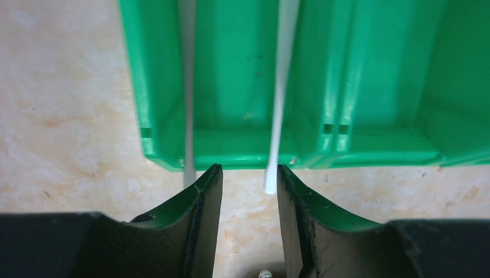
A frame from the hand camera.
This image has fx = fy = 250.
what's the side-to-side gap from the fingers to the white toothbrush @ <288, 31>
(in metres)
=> right by 0.028 m
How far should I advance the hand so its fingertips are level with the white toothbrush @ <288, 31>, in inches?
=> 3.7 in
